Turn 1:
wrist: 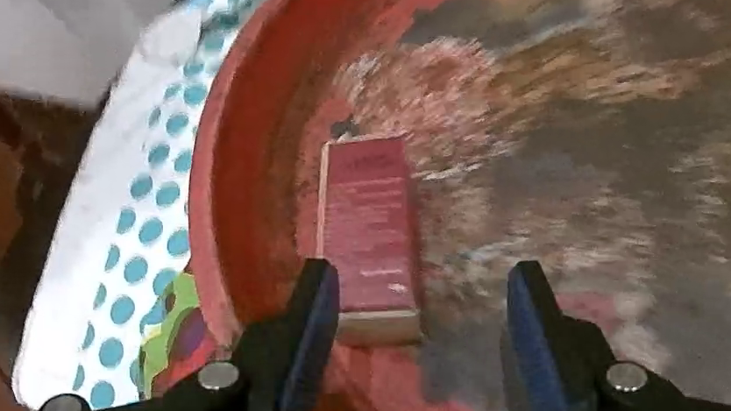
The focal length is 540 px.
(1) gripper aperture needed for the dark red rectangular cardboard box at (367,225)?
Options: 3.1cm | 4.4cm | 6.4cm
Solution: 3.1cm
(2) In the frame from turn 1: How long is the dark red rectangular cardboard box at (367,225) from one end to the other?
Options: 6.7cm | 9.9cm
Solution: 6.7cm
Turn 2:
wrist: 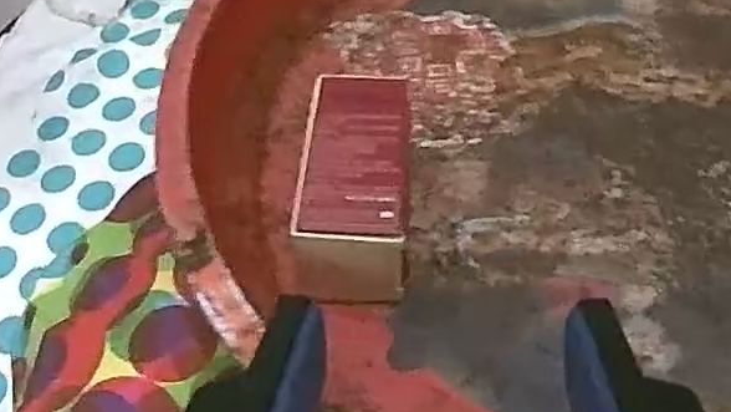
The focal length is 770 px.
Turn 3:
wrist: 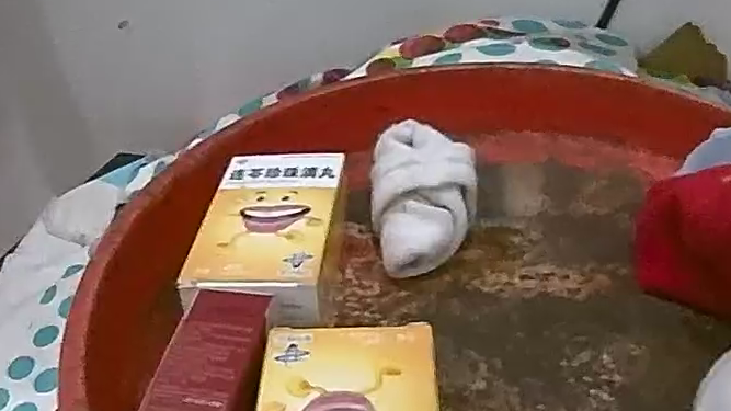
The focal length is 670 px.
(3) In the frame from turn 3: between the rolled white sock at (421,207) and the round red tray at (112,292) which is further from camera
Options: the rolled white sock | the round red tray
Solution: the rolled white sock
